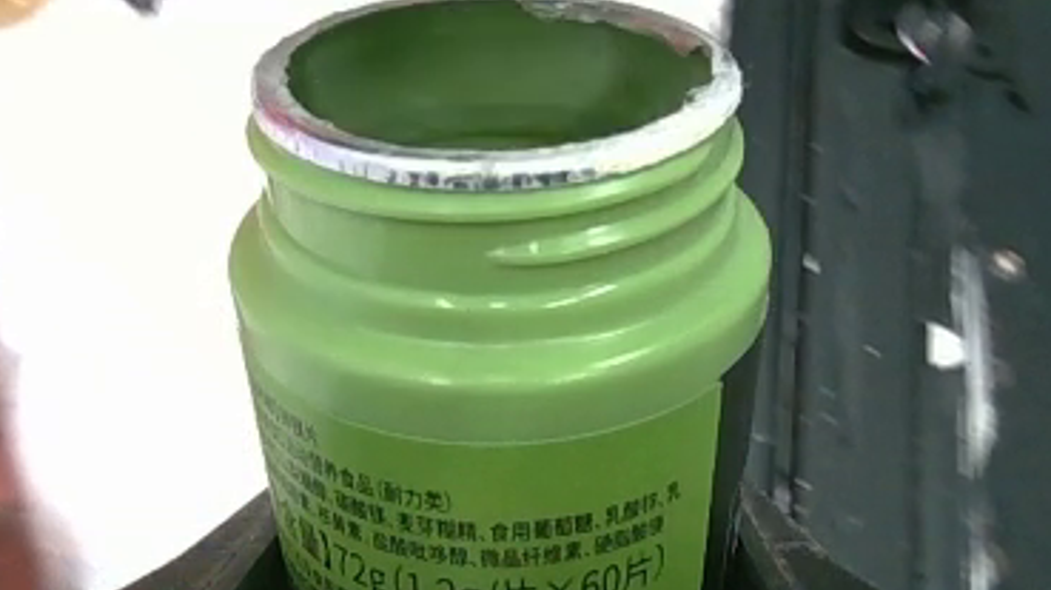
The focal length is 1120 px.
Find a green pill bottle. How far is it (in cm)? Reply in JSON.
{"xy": [499, 255], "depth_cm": 8.0}
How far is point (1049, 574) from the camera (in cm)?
36.6
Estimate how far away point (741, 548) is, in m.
0.119
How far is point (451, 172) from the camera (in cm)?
7.6
